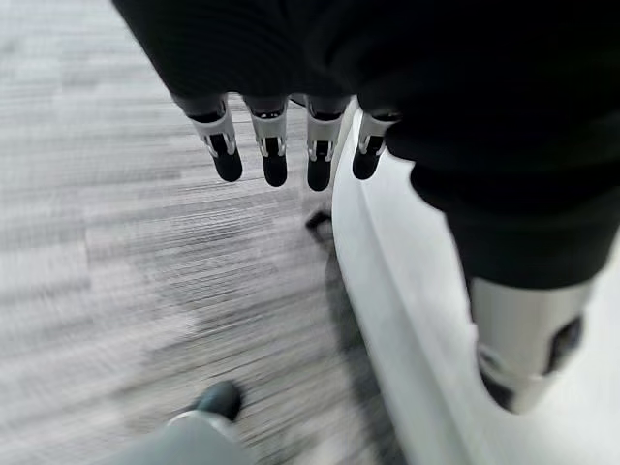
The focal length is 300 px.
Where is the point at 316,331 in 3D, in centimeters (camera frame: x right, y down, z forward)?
(-0.1, 15.8, 58.7)

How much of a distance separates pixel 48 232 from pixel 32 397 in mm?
282

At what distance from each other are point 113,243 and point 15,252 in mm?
150

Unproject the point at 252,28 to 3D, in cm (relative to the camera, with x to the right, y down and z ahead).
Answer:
(-1.3, -4.5, 6.2)

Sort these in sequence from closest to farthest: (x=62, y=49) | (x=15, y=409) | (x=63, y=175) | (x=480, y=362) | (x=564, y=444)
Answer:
(x=480, y=362) < (x=564, y=444) < (x=15, y=409) < (x=63, y=175) < (x=62, y=49)

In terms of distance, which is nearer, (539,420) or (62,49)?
(539,420)

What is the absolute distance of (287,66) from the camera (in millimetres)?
73

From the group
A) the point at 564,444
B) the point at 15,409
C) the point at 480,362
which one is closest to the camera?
the point at 480,362

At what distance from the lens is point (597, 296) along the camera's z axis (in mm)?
258

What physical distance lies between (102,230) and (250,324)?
0.336 m

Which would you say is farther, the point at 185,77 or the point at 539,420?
the point at 539,420

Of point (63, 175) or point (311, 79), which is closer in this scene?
point (311, 79)

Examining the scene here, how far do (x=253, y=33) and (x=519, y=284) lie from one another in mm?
78

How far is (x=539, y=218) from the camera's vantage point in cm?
5.3

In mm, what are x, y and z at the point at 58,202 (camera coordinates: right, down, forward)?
(-498, -92, 586)

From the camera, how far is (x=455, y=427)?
0.286 meters

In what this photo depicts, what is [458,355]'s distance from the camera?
0.920 ft

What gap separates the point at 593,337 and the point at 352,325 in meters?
0.404

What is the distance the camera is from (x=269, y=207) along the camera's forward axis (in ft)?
2.281

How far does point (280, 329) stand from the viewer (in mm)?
571

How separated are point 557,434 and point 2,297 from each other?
74.7 centimetres

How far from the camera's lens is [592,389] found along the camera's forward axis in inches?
9.17

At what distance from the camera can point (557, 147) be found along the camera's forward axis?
4.6 centimetres
